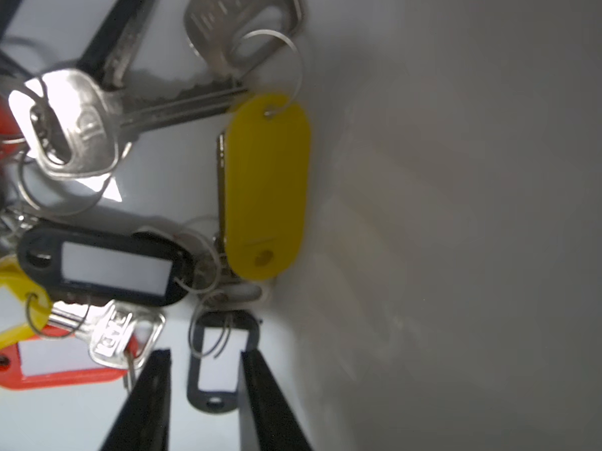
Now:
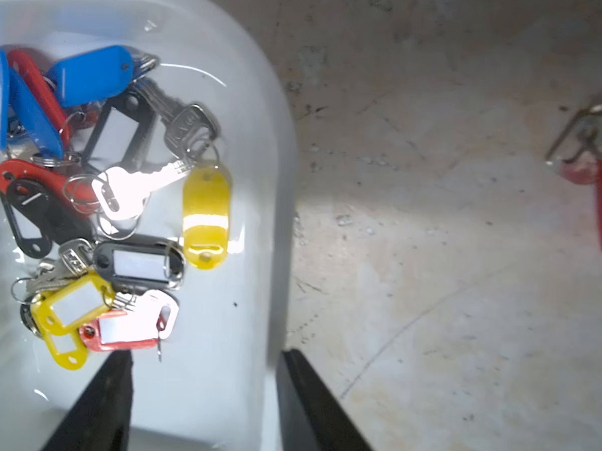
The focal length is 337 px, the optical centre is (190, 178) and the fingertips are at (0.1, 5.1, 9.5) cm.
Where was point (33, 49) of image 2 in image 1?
out of view
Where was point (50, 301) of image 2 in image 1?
out of view
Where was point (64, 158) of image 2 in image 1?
out of view
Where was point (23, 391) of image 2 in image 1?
out of view
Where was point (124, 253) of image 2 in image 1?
[82, 248]
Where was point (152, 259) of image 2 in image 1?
[138, 262]
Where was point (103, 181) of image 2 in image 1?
[36, 96]
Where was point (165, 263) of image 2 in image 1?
[163, 270]
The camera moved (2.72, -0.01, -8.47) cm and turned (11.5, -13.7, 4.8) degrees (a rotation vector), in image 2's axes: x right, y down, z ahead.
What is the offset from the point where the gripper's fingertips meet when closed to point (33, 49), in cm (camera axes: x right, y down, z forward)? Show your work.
In image 1: out of view, so can't triangulate
Depth by eye ≈ 15.5 cm
Right of the camera ≈ -7.3 cm
Down from the camera ≈ -5.6 cm
Offset = (right, down, depth) - fingertips = (-7.3, -5.6, 15.5) - (0.1, 5.1, 9.5) = (-7.4, -10.7, 6.0) cm
Between the fingers? no
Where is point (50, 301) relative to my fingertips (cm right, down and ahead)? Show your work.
In image 1: out of view, so can't triangulate
Depth by eye ≈ 18.8 cm
Right of the camera ≈ -7.8 cm
Down from the camera ≈ 6.5 cm
Offset = (right, down, depth) - fingertips = (-7.8, 6.5, 18.8) - (0.1, 5.1, 9.5) = (-7.9, 1.4, 9.3) cm
Between the fingers? no
